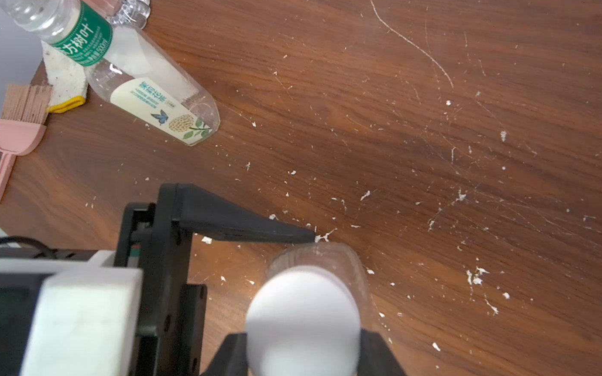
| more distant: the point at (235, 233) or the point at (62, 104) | point at (62, 104) |
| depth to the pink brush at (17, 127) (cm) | 44.8 |
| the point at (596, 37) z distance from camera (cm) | 29.1 |
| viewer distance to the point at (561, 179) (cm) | 27.0 |
